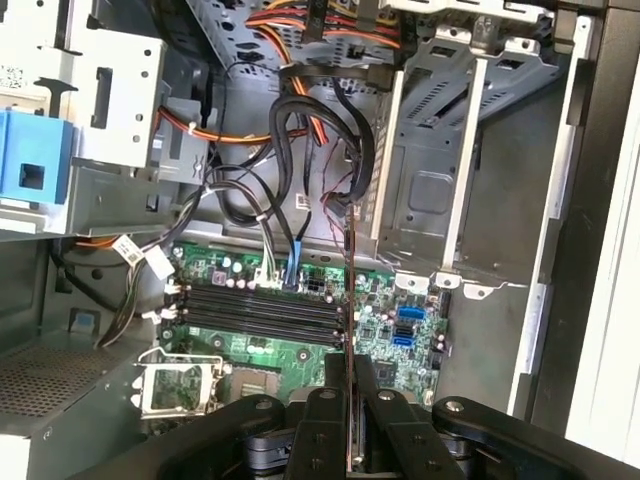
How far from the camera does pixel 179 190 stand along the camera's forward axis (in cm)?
33.6

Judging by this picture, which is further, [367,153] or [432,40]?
[367,153]

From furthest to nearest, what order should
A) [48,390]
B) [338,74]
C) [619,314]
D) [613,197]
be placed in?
[619,314], [48,390], [338,74], [613,197]

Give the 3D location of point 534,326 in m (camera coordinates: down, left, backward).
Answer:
(0.040, -0.104, -0.191)

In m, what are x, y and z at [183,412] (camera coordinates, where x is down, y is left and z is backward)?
(0.142, 0.116, -0.332)

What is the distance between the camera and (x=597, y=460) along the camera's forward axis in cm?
8.2

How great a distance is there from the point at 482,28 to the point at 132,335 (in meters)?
0.34

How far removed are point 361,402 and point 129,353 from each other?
260 mm

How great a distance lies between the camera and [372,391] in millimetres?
125

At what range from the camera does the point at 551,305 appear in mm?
186

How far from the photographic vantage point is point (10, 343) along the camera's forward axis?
1.026 ft

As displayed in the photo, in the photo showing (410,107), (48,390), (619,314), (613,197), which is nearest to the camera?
(613,197)

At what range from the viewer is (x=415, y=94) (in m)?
0.27

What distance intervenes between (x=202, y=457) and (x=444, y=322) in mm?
291

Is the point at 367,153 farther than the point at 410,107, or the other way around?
the point at 410,107

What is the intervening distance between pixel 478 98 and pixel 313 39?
3.42 inches

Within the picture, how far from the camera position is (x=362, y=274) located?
0.34 meters

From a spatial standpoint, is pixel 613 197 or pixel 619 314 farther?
pixel 619 314

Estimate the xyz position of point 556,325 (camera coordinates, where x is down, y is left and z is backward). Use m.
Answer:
(0.039, -0.112, -0.186)

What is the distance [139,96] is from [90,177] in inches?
2.01

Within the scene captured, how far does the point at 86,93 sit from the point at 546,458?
0.22m

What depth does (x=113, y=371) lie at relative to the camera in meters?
0.28

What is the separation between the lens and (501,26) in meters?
0.19
